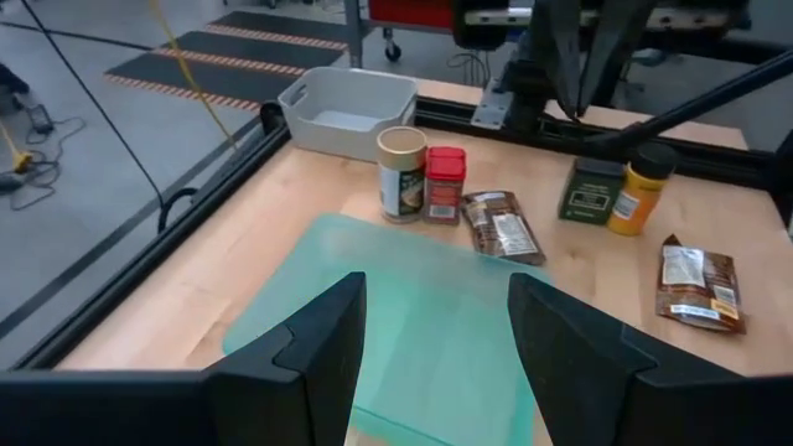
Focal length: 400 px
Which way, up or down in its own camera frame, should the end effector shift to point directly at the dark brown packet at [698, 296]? down
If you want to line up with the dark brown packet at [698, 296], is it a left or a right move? right
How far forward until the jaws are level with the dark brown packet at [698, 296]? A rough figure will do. 281 millimeters
